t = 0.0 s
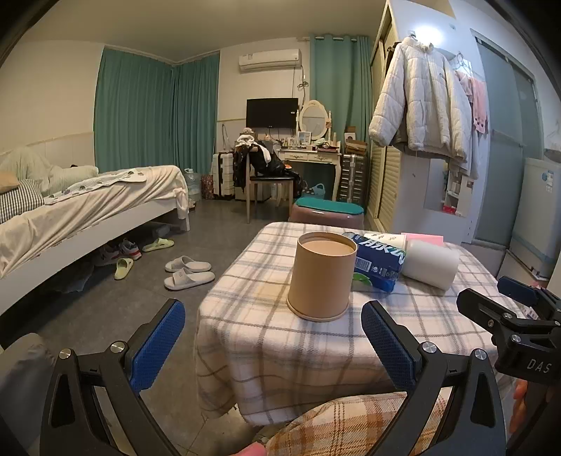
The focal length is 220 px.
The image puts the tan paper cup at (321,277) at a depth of 0.23 meters.
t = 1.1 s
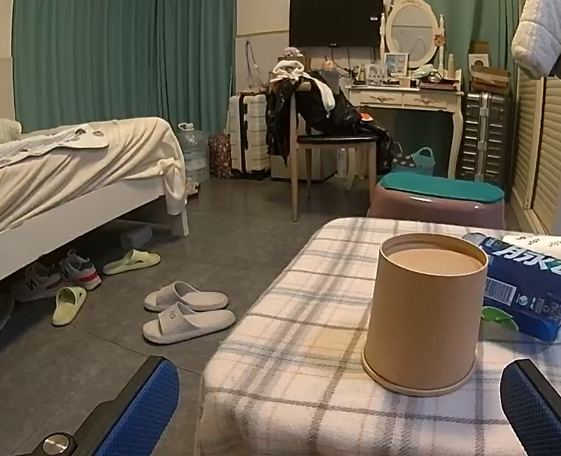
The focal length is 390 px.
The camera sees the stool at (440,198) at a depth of 0.84 meters.
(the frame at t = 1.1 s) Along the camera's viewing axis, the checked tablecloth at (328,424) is 0.22 meters out.
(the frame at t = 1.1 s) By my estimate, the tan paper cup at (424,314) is 0.22 meters from the camera.
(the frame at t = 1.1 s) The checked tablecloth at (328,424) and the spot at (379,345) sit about 0.06 meters from each other.
